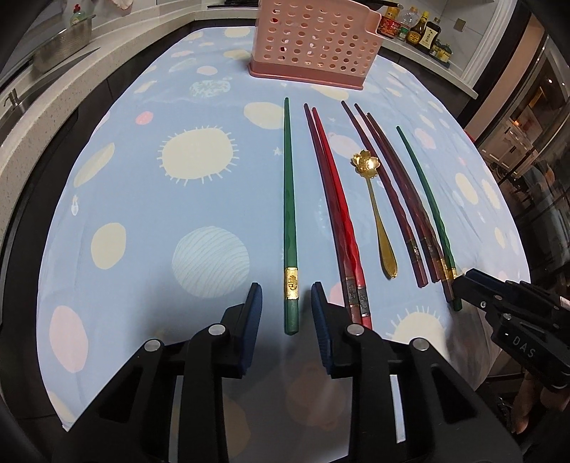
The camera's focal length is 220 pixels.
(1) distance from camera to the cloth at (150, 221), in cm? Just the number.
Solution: 13
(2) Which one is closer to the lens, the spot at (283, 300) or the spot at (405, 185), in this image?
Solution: spot at (283, 300)
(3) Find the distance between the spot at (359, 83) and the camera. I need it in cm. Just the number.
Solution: 28
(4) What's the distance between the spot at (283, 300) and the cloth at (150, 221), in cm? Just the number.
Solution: 10
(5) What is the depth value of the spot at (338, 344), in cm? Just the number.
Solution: 7
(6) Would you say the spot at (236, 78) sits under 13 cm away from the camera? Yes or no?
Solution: no
